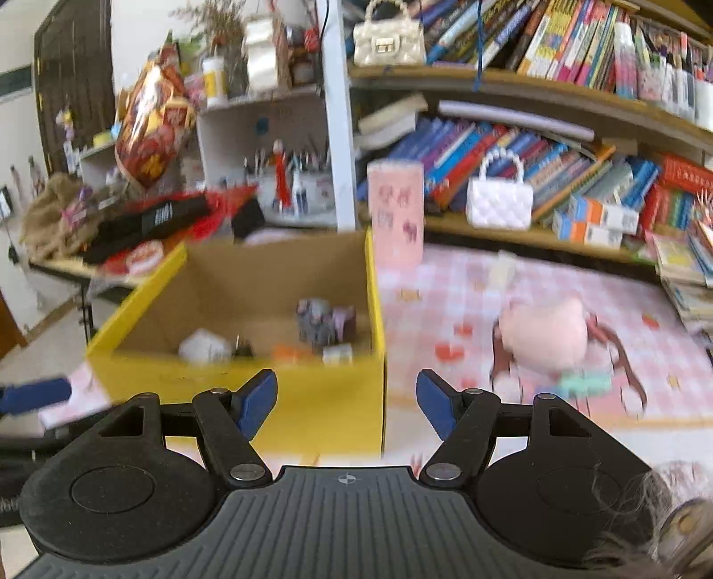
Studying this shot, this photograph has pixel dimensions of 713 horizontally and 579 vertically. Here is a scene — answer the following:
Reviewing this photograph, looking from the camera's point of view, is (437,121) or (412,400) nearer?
(412,400)

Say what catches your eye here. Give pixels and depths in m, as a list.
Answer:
- purple-grey toy car (323, 324): 0.355 m
- pink plush toy (546, 336): 0.282 m
- pink tumbler (397, 212): 0.474 m
- white charger (203, 346): 0.346 m
- white handbag (499, 201): 0.522 m

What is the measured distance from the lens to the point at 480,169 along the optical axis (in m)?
0.528

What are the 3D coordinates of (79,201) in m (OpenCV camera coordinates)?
(-0.812, -0.291, 0.754)

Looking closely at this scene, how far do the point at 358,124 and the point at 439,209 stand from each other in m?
0.228

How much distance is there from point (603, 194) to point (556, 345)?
42.9cm

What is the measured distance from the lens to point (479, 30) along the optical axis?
39.9 cm

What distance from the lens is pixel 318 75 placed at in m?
0.596

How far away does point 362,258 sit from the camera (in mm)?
377

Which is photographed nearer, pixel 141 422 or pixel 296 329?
pixel 141 422

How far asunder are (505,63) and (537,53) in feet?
0.227

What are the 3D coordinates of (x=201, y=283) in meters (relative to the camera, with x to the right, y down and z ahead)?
(-0.183, -0.017, 0.401)

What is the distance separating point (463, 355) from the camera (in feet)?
1.145

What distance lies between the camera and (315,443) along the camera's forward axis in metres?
0.240

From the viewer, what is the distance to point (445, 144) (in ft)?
1.858

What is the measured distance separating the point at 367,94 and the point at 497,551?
70.6cm

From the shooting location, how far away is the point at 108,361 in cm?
20.2

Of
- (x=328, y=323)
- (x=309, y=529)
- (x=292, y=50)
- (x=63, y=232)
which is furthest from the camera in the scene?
(x=63, y=232)
